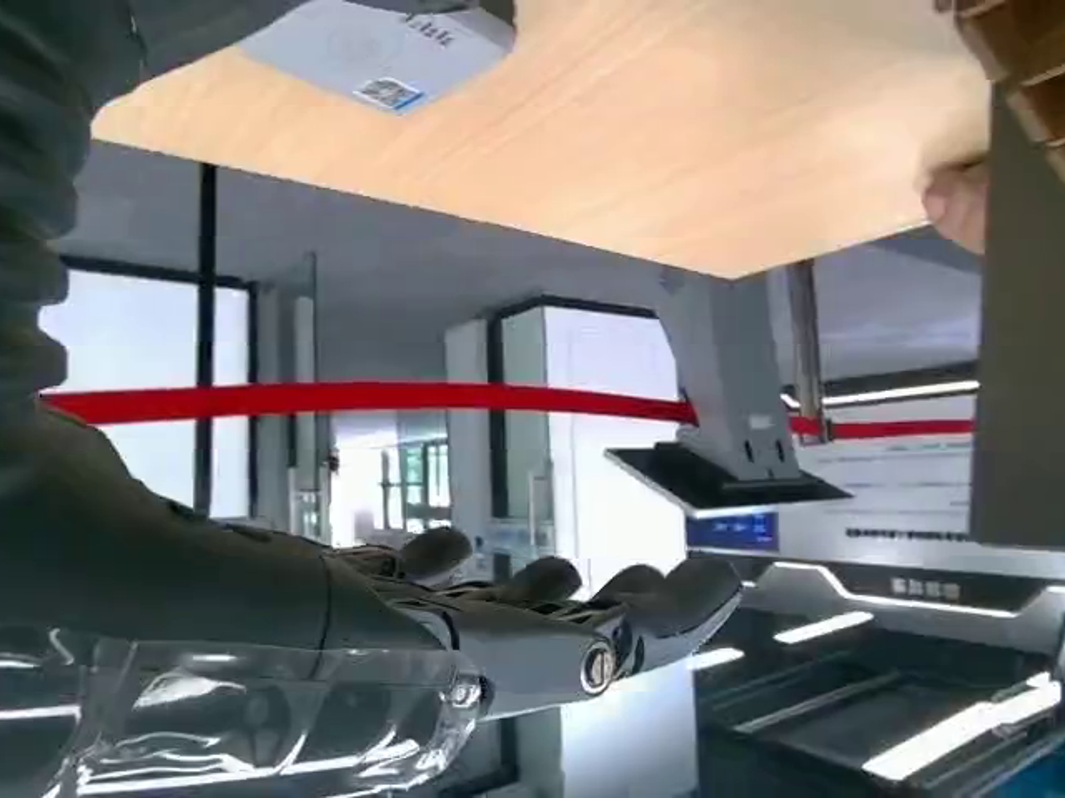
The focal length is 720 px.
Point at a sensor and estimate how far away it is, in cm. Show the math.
Pixel: (381, 40)
Opposite edges: (241, 48), (494, 65)
Apparent span = √((494 - 241)² + (65 - 48)²) = 254 px
Physical span ≈ 10.5 cm
Depth = focal length × physical span / apparent span = 720 × 10.5 / 254 = 29.8 cm
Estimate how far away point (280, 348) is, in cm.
347.2
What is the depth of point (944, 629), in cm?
748.9
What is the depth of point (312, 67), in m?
0.31
